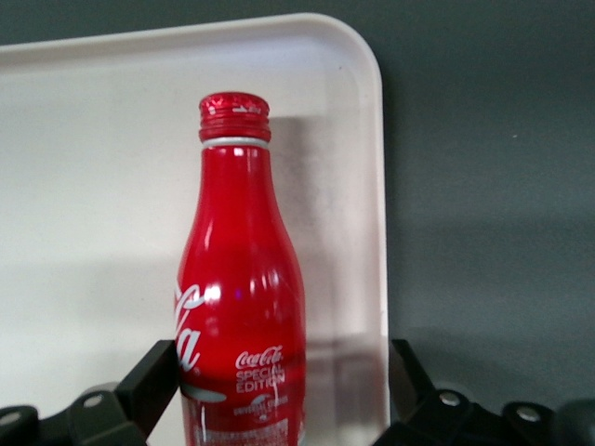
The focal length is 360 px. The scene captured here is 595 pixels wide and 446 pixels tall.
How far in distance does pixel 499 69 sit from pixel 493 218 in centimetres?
6.8

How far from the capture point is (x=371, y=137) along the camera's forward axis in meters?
0.166

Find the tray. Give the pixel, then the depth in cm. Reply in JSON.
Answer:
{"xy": [112, 139], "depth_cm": 18.2}

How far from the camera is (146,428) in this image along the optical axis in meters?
0.112

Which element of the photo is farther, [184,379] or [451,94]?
[451,94]

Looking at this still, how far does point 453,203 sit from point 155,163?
0.145 m

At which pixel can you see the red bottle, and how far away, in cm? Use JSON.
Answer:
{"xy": [240, 308], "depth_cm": 12.6}

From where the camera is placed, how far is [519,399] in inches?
6.40

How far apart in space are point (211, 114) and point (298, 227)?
0.215 feet

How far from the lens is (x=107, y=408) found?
93 millimetres

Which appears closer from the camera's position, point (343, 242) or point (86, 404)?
point (86, 404)

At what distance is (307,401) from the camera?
0.173 metres

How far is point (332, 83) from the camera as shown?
0.168 metres

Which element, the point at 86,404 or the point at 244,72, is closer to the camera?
the point at 86,404

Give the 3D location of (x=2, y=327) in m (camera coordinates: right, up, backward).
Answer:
(-0.162, -0.056, -0.192)

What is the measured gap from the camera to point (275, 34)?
16.9cm

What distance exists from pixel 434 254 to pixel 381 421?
83 millimetres

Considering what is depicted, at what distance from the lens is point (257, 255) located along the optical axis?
13.1 cm

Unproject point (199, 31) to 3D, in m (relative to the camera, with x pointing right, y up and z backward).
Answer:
(-0.049, 0.091, -0.168)
